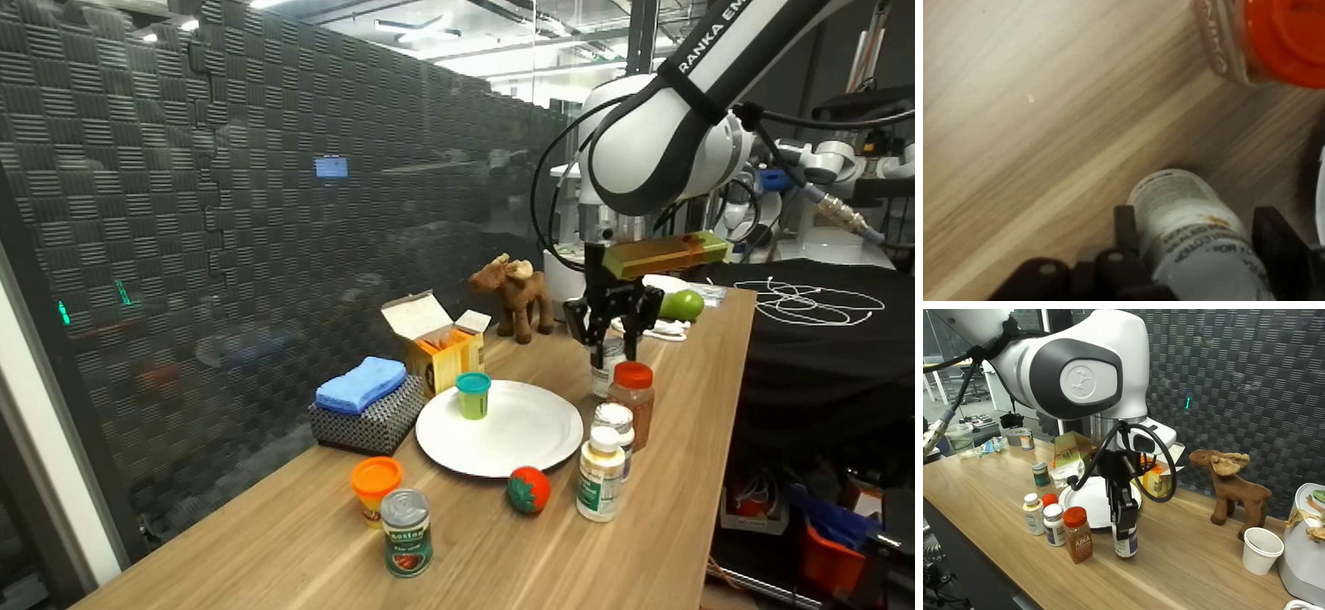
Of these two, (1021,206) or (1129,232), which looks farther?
(1021,206)

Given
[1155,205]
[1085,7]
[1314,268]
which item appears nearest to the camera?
[1314,268]

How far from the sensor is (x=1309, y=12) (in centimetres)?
11.5

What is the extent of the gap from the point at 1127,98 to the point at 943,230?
0.130 metres

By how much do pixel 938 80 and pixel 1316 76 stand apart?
0.186 m

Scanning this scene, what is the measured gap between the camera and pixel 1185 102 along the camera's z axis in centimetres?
22.9

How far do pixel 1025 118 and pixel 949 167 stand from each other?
0.052 meters

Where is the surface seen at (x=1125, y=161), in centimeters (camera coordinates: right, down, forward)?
(0.1, 0.6, 23.8)

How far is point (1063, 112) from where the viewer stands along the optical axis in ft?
0.764

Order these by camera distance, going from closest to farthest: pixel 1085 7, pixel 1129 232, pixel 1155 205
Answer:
pixel 1129 232 → pixel 1155 205 → pixel 1085 7

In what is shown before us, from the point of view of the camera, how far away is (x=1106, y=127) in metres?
0.234

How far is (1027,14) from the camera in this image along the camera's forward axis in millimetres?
222

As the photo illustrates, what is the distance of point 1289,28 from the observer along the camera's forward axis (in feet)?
0.381

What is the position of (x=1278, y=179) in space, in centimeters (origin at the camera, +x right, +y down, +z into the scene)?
(8.1, 1.5, 23.6)

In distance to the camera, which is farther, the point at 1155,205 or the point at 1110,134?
the point at 1110,134

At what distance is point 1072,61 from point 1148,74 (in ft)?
0.126

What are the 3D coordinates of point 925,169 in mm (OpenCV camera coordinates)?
(-109, 11, 244)

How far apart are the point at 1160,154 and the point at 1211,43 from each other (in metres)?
0.069

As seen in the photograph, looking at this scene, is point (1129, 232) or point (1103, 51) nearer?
point (1129, 232)

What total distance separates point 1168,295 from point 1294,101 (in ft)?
0.520

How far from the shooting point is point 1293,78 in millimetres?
120

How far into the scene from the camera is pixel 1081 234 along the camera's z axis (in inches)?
9.81

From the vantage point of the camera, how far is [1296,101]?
8.91 inches
